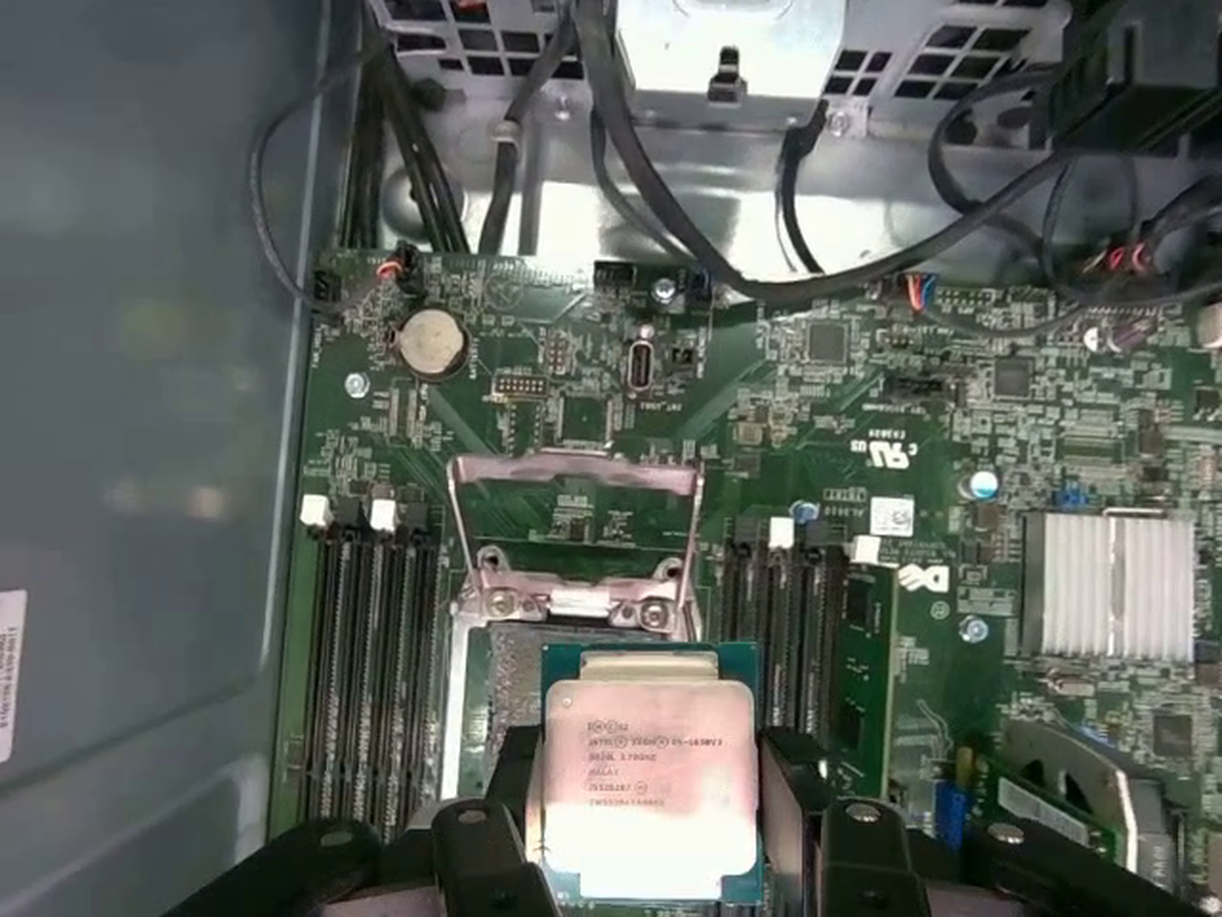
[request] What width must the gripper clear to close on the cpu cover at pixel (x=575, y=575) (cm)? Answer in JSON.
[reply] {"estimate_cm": 7.0}
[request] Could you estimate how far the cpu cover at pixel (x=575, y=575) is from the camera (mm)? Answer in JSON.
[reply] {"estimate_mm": 233}
